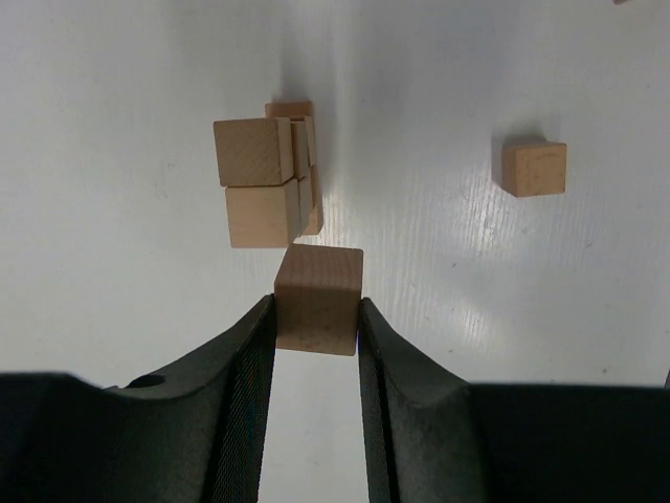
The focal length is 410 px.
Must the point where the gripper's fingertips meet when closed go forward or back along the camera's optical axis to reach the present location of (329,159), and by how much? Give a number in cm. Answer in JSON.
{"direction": "forward", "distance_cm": 13.6}

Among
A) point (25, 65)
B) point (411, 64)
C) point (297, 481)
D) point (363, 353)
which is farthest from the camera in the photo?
point (297, 481)

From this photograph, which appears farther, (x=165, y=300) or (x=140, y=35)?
(x=165, y=300)

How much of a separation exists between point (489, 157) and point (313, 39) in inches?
5.47

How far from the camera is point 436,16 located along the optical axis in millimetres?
250

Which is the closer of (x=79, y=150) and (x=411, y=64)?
(x=411, y=64)

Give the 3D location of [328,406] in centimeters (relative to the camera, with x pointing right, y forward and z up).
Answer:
(-0.5, 35.0, -13.0)

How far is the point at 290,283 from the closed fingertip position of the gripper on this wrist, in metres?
0.014

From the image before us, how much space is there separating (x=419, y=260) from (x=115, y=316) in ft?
0.842

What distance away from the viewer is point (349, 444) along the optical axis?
0.174 ft

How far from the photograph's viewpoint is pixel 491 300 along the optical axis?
305mm

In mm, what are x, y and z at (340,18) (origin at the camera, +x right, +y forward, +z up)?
(5, 256, 148)

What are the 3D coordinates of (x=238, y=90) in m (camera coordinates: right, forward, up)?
(-0.065, 0.276, 0.111)

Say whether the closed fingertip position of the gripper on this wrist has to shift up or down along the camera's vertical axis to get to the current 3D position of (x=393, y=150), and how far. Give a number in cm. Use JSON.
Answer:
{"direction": "up", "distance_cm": 8.8}

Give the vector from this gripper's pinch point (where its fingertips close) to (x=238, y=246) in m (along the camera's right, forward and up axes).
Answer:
(-0.041, 0.051, 0.021)

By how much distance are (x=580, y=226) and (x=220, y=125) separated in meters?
0.246

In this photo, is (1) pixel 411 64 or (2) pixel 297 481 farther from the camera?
(2) pixel 297 481

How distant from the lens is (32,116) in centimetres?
29.7

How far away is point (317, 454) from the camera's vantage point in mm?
369

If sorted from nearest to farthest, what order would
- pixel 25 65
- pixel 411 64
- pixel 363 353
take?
pixel 363 353, pixel 411 64, pixel 25 65

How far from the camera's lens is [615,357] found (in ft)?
1.017

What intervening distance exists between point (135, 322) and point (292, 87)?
231 millimetres

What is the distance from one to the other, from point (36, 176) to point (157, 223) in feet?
0.331

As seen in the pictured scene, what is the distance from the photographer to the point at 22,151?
307 mm

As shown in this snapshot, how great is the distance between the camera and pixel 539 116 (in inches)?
10.32

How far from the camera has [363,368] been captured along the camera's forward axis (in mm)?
84

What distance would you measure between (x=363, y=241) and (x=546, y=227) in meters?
0.128
